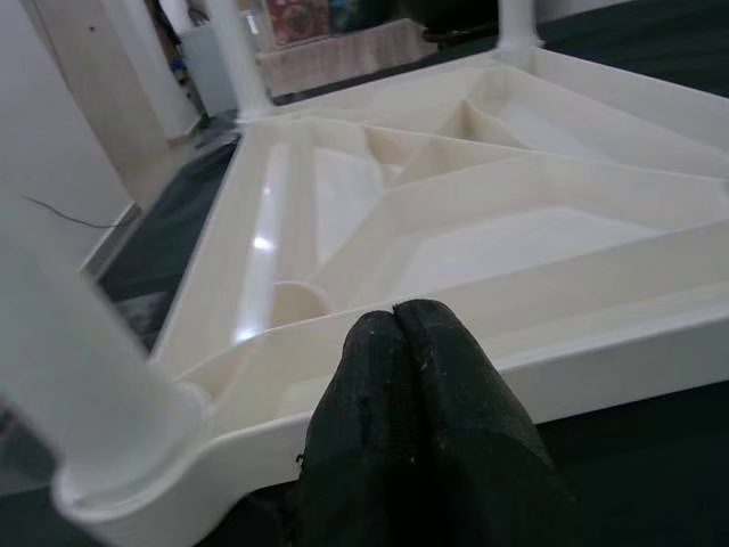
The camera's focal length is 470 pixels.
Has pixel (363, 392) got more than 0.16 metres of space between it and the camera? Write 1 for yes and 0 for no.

0

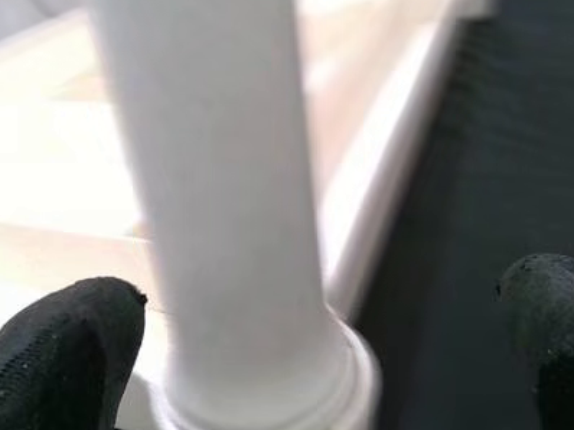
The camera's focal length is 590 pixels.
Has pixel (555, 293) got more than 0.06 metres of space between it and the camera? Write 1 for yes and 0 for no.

1

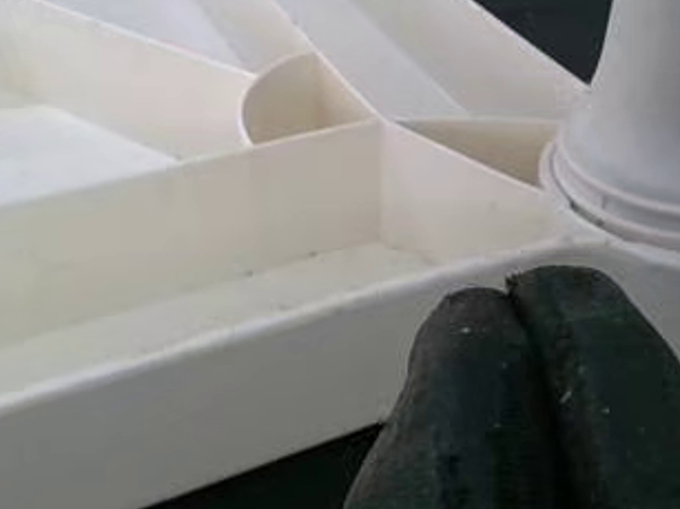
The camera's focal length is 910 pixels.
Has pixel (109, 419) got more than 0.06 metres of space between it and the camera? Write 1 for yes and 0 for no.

1

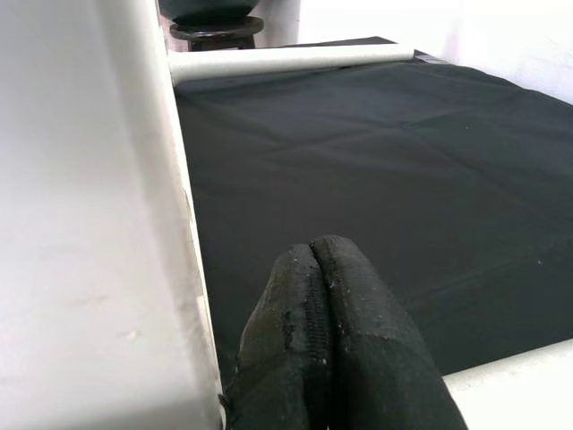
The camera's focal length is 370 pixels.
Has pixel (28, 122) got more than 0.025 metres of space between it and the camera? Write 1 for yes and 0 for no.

1

